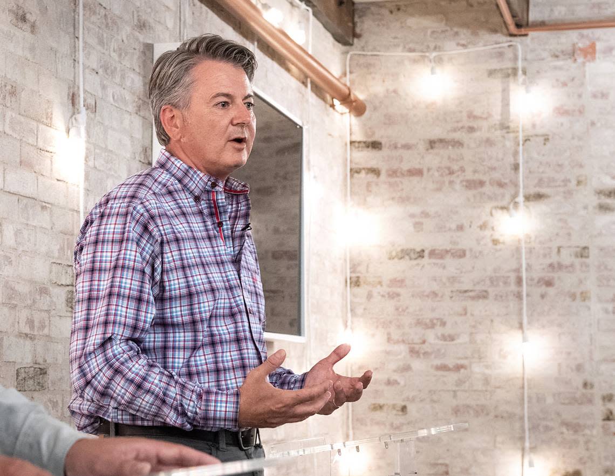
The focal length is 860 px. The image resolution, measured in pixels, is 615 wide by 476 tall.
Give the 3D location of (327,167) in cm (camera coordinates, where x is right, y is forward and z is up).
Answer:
(11, 500, 41)

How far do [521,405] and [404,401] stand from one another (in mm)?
671

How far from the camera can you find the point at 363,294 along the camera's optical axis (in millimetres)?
5207

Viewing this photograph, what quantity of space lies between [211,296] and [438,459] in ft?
11.4

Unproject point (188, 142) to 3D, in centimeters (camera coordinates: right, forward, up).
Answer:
(-28, 202, 23)

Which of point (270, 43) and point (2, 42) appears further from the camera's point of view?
point (270, 43)

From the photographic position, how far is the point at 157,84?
212 centimetres

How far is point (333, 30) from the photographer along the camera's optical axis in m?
5.16

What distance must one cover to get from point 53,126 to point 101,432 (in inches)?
44.3

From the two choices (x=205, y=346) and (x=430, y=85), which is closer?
(x=205, y=346)

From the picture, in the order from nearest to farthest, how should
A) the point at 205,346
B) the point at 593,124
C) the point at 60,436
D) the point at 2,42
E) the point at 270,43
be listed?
the point at 60,436 < the point at 205,346 < the point at 2,42 < the point at 270,43 < the point at 593,124

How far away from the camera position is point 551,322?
4.92 m

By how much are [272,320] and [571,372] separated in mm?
1947

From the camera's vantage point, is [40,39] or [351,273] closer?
[40,39]

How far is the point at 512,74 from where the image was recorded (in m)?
5.17

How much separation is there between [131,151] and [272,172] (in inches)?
40.4

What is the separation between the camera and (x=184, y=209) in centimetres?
187

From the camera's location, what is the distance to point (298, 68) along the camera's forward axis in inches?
180

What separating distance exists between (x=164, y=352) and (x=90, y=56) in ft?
4.46

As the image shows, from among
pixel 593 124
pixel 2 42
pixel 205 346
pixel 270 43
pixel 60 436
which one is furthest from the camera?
pixel 593 124

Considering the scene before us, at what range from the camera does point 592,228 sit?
4.94m

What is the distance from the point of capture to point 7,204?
7.57 ft

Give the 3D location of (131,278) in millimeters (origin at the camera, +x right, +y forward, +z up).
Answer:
(-346, 1684, -79)
